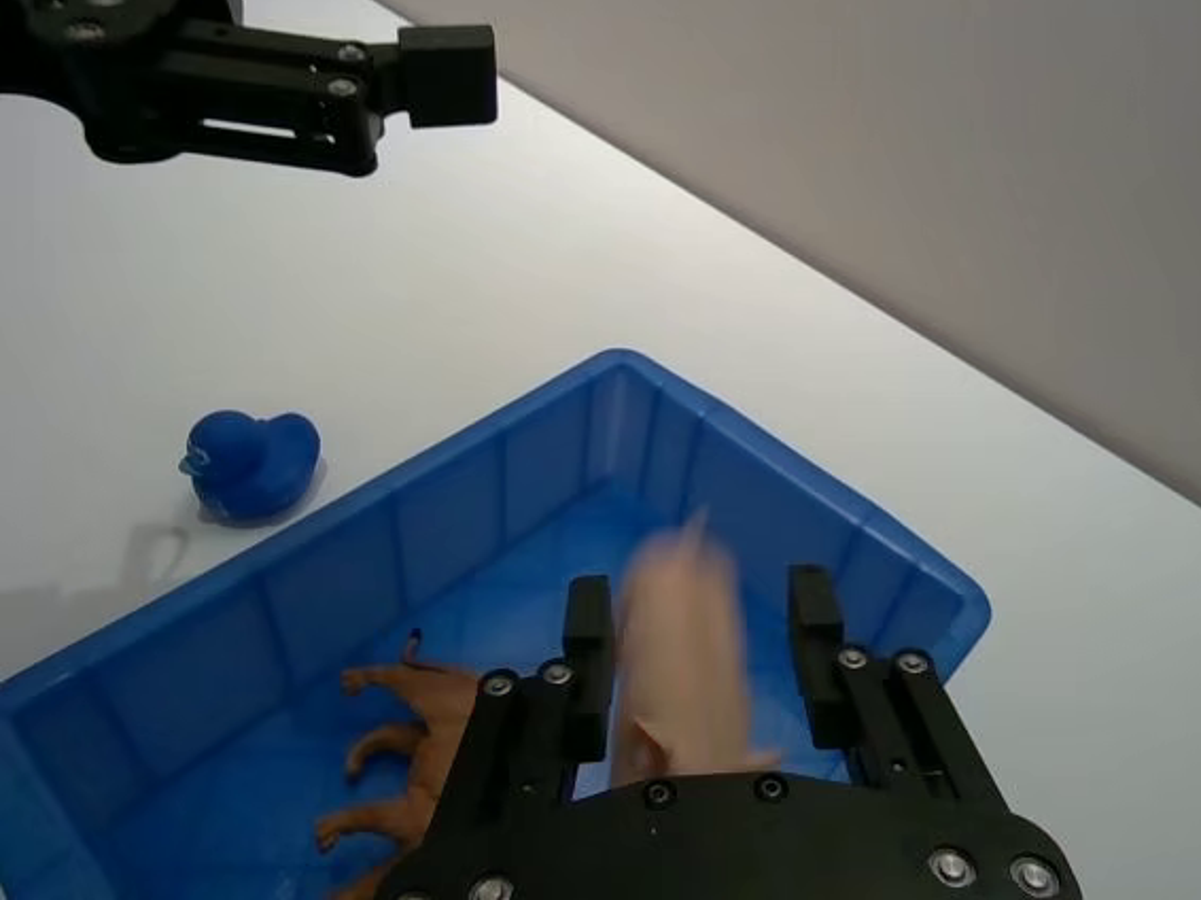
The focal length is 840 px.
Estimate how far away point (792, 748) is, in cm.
30.0
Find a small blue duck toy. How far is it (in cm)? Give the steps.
Pixel: (251, 465)
Opposite edges: (248, 521), (251, 417)
Span in pixels = √((251 − 248)² + (521 − 417)²) = 104 px
Physical span ≈ 4.4 cm
Depth = focal length × physical span / span in pixels = 840 × 4.4 / 104 = 35.5 cm
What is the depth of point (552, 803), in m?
0.118
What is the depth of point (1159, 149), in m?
0.395
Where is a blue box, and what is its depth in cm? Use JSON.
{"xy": [172, 750], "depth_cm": 25.5}
